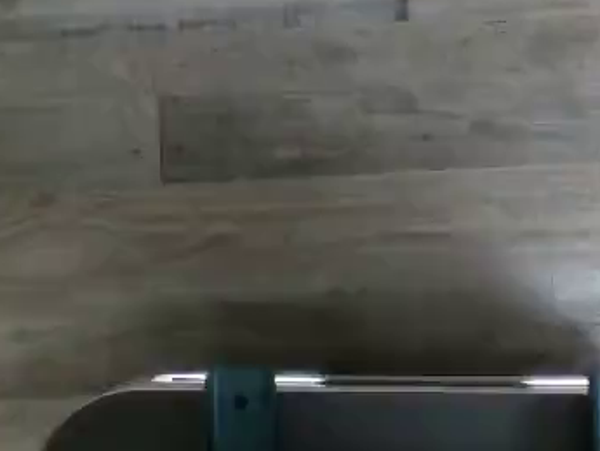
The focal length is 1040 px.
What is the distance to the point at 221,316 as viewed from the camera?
99.5cm

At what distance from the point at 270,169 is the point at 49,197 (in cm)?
21.2

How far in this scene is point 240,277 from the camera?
0.994 m

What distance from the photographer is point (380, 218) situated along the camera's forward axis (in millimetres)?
984

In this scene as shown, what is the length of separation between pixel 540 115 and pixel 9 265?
0.521 meters

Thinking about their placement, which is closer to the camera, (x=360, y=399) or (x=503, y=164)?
(x=360, y=399)

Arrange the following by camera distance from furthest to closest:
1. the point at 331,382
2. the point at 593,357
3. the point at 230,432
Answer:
the point at 593,357
the point at 331,382
the point at 230,432

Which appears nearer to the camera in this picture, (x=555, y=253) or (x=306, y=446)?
(x=306, y=446)

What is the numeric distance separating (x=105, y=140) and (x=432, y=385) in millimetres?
464

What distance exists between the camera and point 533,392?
65.7cm

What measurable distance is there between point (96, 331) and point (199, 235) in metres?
0.133

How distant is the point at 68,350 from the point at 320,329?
0.240 meters

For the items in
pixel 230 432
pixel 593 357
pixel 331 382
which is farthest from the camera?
pixel 593 357

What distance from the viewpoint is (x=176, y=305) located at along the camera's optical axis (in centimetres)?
99.9

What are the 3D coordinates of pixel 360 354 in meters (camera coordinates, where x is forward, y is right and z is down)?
(0.983, 0.057, 0.121)

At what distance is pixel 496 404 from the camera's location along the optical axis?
25.85 inches

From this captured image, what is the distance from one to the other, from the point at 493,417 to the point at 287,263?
0.369 meters

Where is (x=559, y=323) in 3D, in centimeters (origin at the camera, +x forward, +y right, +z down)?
(96.9, 24.2, 9.1)

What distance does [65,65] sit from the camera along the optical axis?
1.012m

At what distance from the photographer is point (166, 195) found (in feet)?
3.286

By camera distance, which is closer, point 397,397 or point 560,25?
point 397,397

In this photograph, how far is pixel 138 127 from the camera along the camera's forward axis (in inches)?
39.55

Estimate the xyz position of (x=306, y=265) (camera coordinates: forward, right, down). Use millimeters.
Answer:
(989, 7, 38)
